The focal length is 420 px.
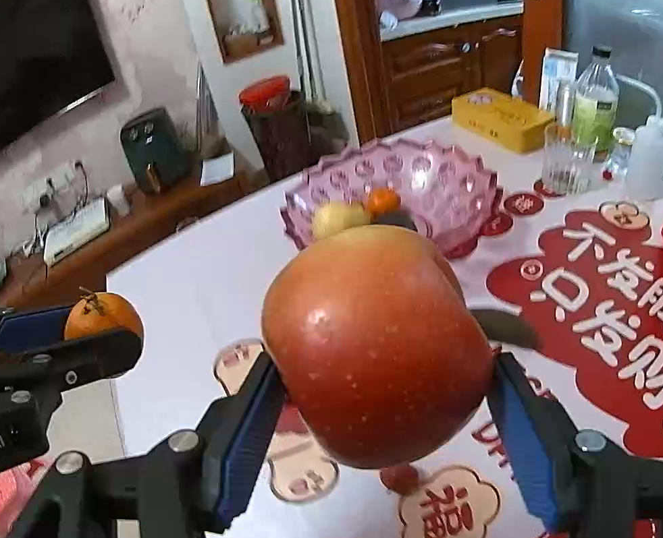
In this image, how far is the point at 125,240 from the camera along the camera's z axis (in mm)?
1459

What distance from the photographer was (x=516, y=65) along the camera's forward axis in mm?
1675

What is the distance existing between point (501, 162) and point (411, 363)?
62.0 cm

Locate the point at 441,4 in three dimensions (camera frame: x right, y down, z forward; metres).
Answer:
(0.411, -1.067, 1.370)

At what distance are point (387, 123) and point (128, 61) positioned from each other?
3.680ft

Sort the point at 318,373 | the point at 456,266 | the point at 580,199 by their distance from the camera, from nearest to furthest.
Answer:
the point at 318,373 < the point at 456,266 < the point at 580,199

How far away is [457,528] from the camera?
0.919ft

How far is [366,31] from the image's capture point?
1.22 meters

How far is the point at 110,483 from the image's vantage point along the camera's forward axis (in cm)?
7.1

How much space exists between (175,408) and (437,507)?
0.29 metres

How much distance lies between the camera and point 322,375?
0.310ft

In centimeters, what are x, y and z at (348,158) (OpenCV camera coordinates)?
(2.4, -16.3, 59.7)

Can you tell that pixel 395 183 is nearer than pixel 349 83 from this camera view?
Yes

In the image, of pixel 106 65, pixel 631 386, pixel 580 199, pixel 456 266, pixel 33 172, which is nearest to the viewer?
pixel 631 386

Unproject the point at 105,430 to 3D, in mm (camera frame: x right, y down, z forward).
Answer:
(-842, 589, 1269)

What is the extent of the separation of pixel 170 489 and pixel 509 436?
0.258 feet

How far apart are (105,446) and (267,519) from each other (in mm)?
1251

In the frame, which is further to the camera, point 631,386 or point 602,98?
point 602,98

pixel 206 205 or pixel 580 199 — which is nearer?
pixel 580 199

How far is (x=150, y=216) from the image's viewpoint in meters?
1.47

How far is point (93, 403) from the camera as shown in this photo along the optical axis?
1362 mm

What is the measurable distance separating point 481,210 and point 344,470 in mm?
336

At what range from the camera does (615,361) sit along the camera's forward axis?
1.121 feet
